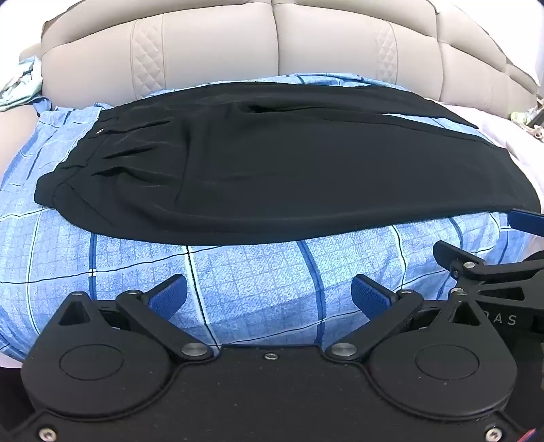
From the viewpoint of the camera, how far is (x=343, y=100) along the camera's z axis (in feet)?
1.522

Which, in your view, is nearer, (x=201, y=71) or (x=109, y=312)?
(x=109, y=312)

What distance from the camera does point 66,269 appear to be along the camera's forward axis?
189mm

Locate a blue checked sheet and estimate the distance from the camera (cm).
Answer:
(255,275), 21.1 cm

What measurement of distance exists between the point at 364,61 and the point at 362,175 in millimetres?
572

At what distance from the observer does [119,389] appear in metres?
0.039

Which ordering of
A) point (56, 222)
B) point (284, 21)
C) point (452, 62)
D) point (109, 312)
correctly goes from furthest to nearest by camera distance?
point (452, 62)
point (284, 21)
point (56, 222)
point (109, 312)

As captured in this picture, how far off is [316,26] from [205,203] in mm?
650

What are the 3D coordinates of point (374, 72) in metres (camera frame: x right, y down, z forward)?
(0.320, -0.459, 0.665)

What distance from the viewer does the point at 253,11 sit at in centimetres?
51.8

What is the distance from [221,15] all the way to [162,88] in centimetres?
25.0

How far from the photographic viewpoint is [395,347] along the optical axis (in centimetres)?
5.7

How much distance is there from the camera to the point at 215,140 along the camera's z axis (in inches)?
13.62

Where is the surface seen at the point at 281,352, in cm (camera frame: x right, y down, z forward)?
(0.2, 3.5, 6.0)

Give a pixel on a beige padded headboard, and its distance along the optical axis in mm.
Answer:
(272, 44), 572 mm

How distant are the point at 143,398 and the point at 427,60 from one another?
1108 mm

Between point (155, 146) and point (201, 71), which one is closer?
point (155, 146)

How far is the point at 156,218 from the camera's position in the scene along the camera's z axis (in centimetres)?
23.8

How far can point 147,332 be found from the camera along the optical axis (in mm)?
67
